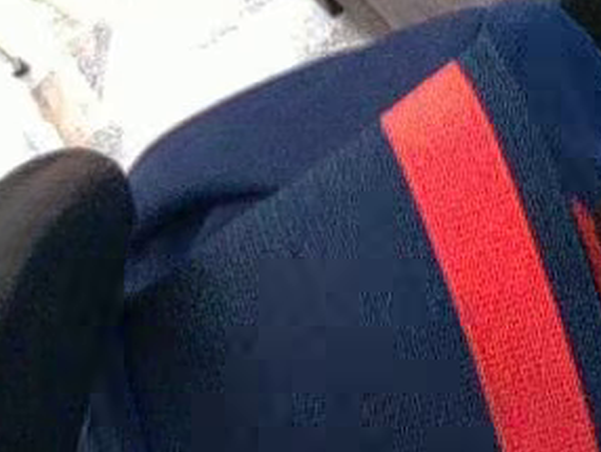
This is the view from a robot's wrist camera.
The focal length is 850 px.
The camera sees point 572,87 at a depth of 11.2 centimeters.
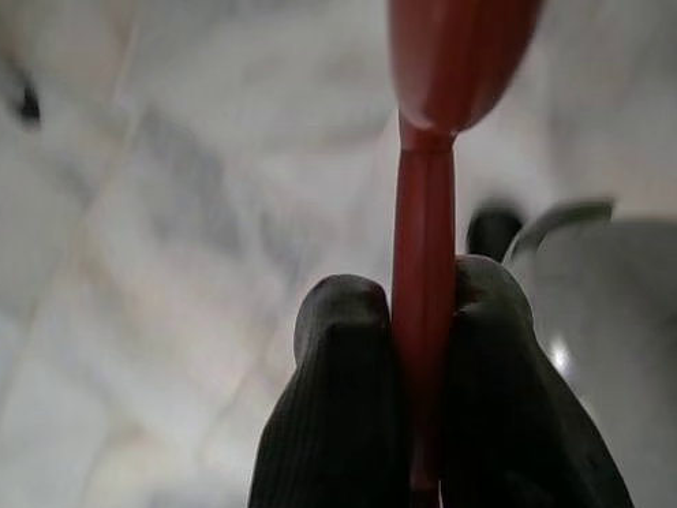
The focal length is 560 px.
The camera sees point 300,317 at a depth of 8.8 centimeters.
